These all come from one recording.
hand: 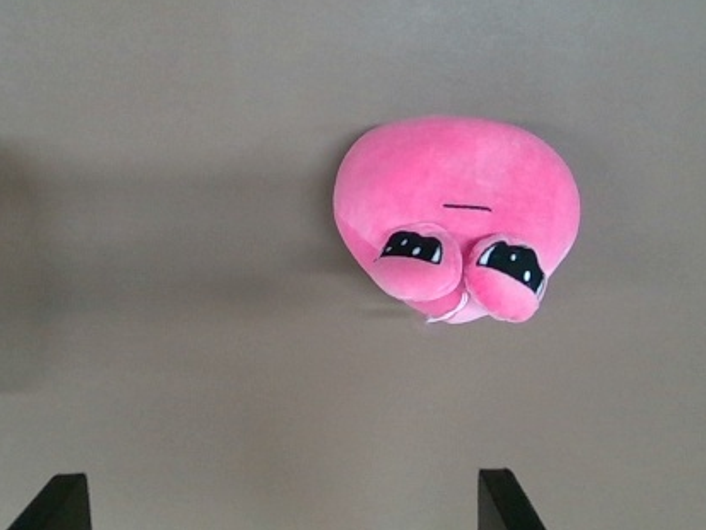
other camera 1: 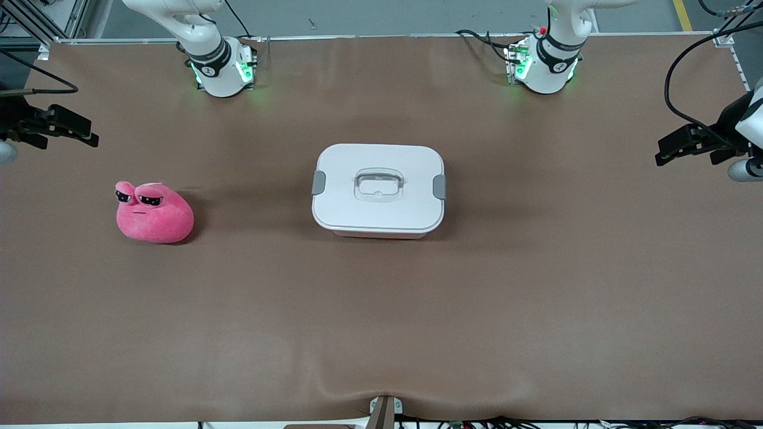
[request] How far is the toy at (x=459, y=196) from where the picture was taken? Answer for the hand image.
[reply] 46.8 centimetres
